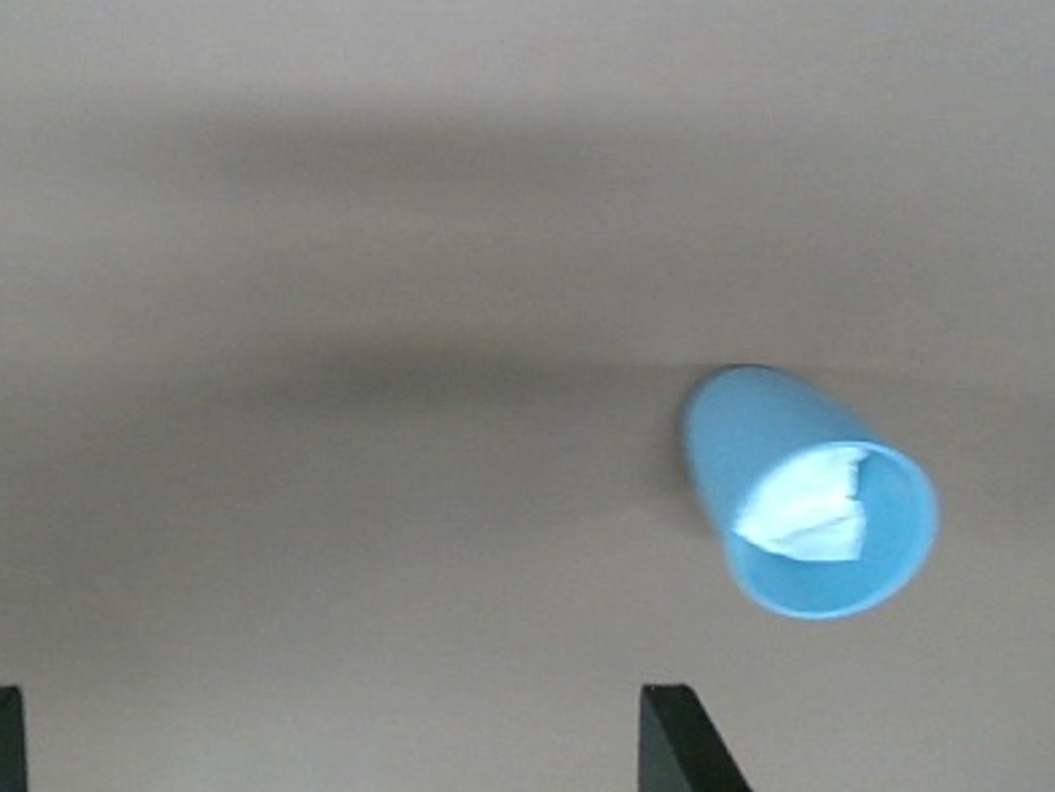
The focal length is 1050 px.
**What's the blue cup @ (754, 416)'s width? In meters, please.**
0.08m

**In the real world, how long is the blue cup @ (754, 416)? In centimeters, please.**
11cm

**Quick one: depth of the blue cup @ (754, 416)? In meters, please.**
0.43m

